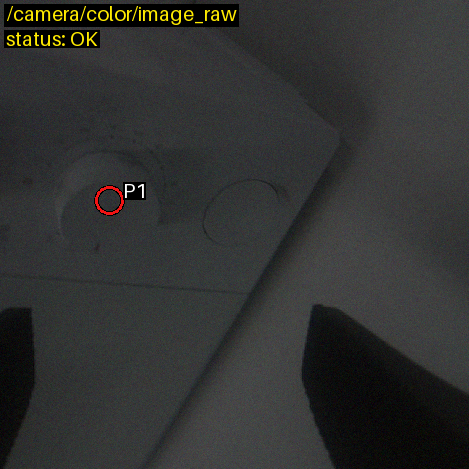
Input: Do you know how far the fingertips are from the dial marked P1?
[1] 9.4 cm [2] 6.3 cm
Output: 2
